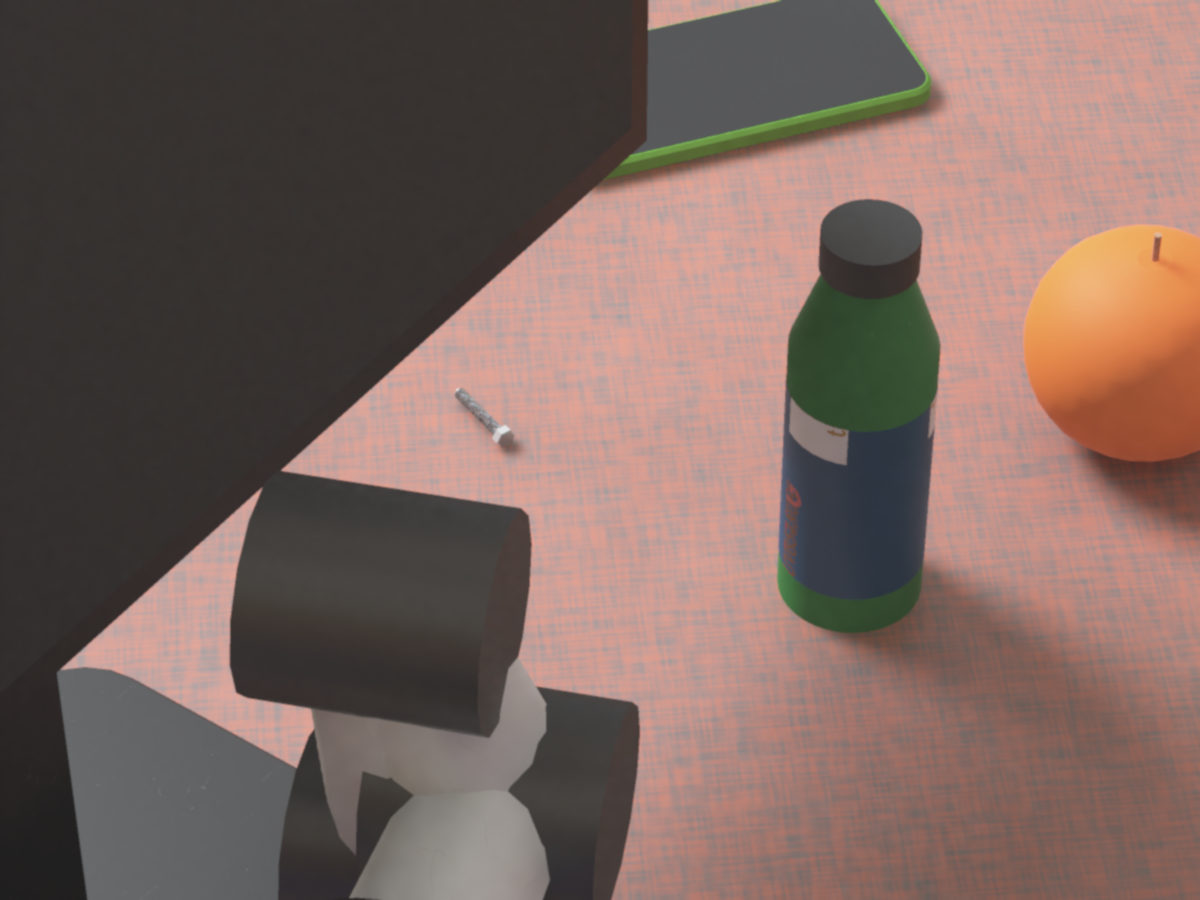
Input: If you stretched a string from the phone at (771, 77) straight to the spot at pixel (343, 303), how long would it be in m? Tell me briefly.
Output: From the phone at (771, 77) to the spot at pixel (343, 303) it is 0.4 meters.
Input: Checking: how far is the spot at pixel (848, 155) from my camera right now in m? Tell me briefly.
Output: The spot at pixel (848, 155) lies at roughly 1.4 meters from the camera.
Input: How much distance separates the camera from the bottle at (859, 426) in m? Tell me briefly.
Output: Seen from the camera, the bottle at (859, 426) lies at a depth of 1.2 meters.
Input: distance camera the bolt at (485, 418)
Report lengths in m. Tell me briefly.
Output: The range from the camera to the bolt at (485, 418) is 1.3 meters.
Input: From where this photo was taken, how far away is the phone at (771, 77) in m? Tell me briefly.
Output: The camera is separated from the phone at (771, 77) by 1.4 meters.
